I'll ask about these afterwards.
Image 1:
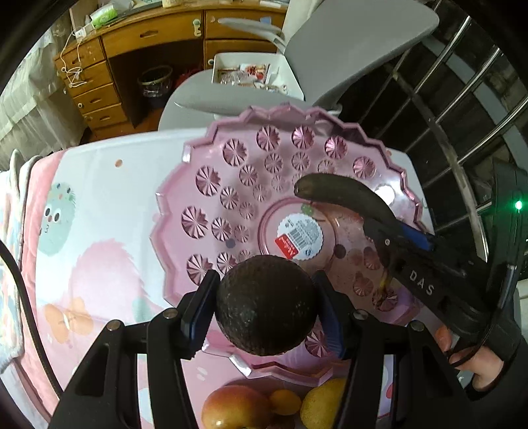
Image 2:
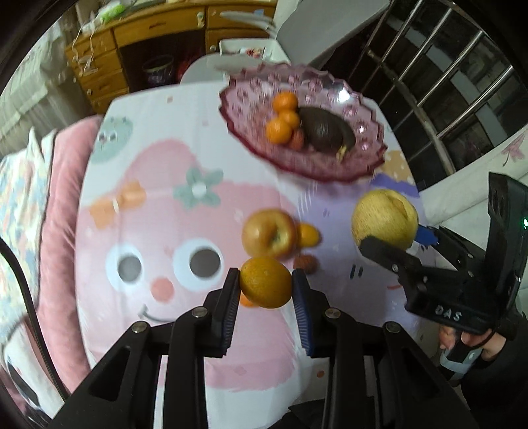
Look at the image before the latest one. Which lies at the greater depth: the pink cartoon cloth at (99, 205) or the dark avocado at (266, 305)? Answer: The pink cartoon cloth is deeper.
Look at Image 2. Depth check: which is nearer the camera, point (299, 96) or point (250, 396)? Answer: Point (250, 396) is closer.
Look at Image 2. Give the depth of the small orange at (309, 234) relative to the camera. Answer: Depth: 252 millimeters.
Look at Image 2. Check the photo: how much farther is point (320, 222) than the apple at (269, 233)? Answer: About 73 millimeters further away.
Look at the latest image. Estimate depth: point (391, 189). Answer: Somewhere near 331 millimeters.
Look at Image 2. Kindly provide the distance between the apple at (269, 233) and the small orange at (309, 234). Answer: It's about 63 millimeters.
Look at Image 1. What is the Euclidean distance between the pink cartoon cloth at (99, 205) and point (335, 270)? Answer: Just about 302 millimeters.
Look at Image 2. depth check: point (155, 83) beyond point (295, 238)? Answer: Yes.
